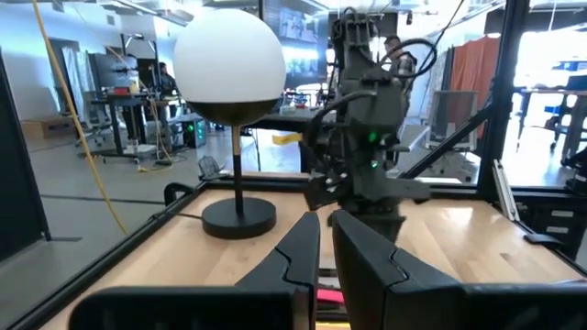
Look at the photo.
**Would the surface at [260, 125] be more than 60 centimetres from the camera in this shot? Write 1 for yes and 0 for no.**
1

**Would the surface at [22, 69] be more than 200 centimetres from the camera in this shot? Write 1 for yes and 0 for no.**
1

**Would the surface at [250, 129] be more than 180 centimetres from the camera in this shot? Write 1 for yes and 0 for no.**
0

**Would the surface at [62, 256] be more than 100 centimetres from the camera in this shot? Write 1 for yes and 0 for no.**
1

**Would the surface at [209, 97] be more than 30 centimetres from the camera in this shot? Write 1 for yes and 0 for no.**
1

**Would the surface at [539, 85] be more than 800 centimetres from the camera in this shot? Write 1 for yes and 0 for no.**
0

